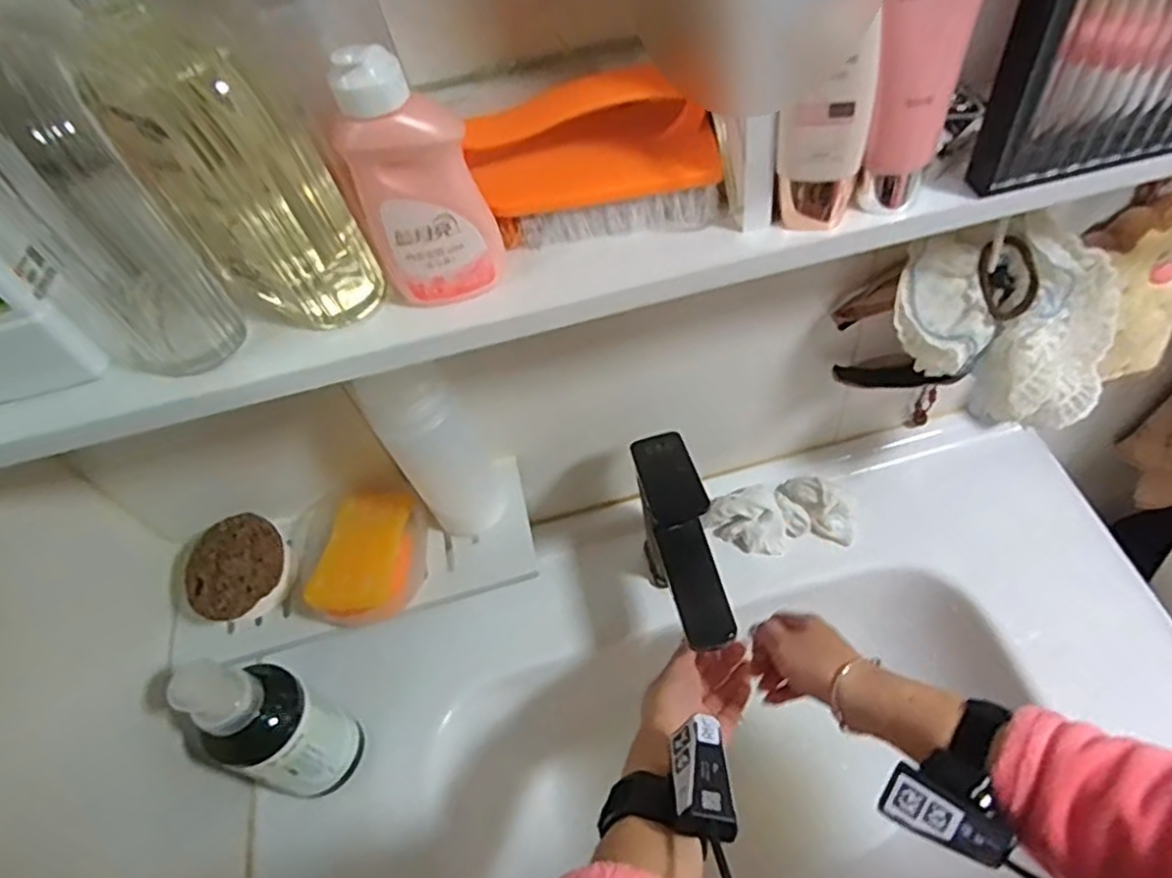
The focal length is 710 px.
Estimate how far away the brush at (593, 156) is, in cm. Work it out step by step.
Opposite edges: (465, 156), (721, 156)
True size parallel to the image plane ≈ 12.8 cm
Size in the image = 721 - 465 = 256 px
Distance = focal length · true size / size in the image = 710 · 12.8 / 256 = 35.5 cm
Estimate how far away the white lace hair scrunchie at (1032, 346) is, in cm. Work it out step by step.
Opposite edges: (892, 320), (1118, 320)
True size parallel to the image plane ≈ 16.7 cm
Size in the image = 1118 - 892 = 226 px
Distance = focal length · true size / size in the image = 710 · 16.7 / 226 = 52.5 cm
